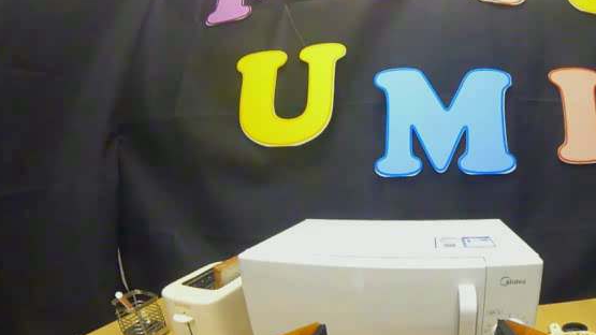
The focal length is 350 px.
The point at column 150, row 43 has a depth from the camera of 110.7 cm.
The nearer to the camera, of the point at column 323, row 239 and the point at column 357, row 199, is the point at column 323, row 239.
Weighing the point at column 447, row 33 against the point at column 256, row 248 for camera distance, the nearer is the point at column 256, row 248.
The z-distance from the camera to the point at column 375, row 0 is 89.0 cm.
